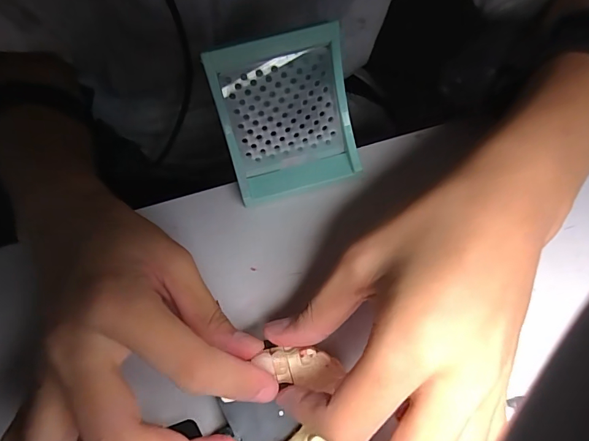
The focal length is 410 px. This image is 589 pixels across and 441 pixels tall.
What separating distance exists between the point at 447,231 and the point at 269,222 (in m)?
0.121

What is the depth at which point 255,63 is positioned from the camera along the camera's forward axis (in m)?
0.227

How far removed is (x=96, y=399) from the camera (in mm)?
152

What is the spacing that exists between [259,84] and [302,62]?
2.8 cm

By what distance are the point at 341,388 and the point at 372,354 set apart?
0.019 m

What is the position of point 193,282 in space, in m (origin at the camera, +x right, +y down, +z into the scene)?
(-0.051, 0.031, 0.205)

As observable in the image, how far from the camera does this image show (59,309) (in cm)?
17.0

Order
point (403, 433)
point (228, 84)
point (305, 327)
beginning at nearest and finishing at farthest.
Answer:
point (403, 433)
point (305, 327)
point (228, 84)

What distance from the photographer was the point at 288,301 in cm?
23.9

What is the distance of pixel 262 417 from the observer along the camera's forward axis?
20.9 cm

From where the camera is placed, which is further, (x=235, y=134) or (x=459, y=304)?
(x=235, y=134)

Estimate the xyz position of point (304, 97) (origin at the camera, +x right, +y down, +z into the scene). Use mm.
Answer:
(6, -73, 242)

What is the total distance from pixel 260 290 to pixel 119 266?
0.295 feet

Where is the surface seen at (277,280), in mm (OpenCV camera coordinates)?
(-10, 36, 244)

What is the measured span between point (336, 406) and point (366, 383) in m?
0.017

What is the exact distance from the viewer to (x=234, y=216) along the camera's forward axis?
0.256 meters

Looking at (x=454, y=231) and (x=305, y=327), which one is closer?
(x=454, y=231)

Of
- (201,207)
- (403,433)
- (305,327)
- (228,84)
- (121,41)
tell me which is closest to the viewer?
(403,433)

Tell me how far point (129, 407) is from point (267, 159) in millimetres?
154

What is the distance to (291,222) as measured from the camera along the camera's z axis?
0.254 metres

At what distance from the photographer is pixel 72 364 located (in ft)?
0.524

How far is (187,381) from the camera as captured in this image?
159mm

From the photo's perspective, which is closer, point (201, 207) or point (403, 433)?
point (403, 433)
